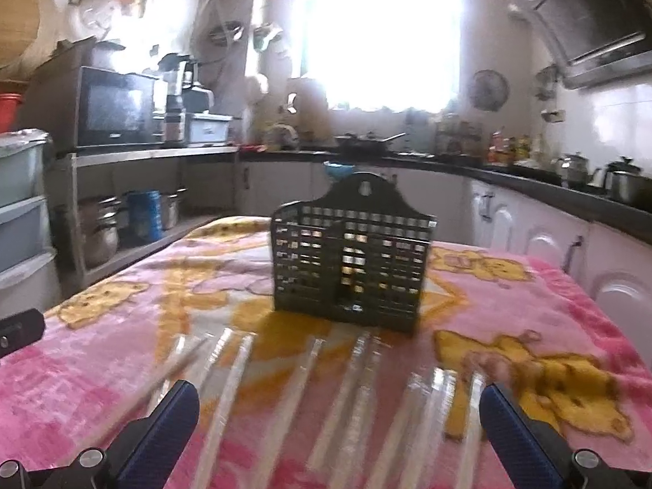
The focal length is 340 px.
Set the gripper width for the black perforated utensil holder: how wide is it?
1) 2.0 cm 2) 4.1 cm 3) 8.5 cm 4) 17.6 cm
4
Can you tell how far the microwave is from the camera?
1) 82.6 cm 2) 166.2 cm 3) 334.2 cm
1
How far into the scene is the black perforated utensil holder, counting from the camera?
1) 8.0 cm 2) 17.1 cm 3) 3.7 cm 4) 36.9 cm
4
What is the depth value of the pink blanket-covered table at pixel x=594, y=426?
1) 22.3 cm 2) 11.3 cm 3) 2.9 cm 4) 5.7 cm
1
